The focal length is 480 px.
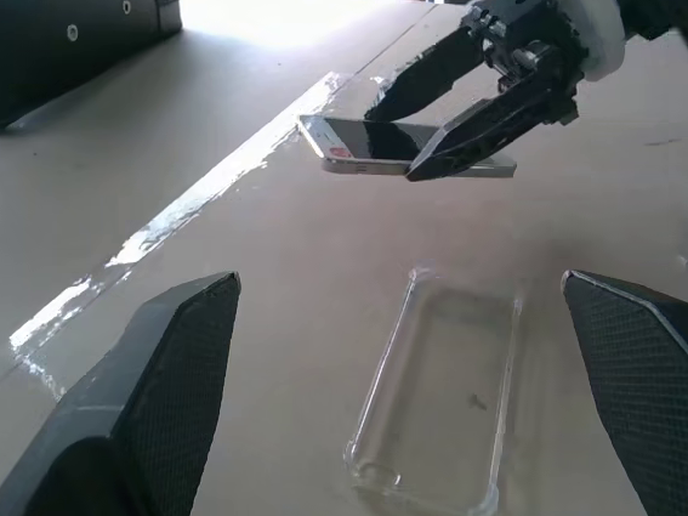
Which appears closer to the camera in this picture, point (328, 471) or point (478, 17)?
point (328, 471)

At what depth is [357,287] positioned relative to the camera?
249 millimetres

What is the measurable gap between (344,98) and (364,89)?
26 mm

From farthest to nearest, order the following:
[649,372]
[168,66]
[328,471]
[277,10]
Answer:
[277,10] → [168,66] → [328,471] → [649,372]

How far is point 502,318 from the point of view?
229 mm

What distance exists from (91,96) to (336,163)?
0.31 meters

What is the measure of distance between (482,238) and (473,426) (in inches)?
4.67

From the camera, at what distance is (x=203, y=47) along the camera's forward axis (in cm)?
51.5

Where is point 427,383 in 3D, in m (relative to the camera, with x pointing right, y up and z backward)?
(0.036, -0.054, -0.206)

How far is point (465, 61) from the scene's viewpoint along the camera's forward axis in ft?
0.87

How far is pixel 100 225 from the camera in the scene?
0.29 metres

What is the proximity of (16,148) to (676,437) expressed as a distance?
0.43 metres

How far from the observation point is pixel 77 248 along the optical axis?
277 millimetres

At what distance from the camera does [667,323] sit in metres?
0.07

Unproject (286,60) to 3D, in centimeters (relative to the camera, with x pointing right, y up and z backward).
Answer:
(-5.7, 19.9, -48.0)

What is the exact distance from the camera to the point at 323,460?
0.18 m

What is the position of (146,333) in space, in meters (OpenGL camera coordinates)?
(-0.029, -0.011, -0.071)

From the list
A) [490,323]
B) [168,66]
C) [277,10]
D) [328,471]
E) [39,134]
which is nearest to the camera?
[328,471]

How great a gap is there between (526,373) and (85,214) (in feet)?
0.89

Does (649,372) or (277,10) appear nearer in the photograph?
(649,372)

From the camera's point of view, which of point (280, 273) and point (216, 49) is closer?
point (280, 273)

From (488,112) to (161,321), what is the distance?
185mm

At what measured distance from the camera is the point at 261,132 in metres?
0.37
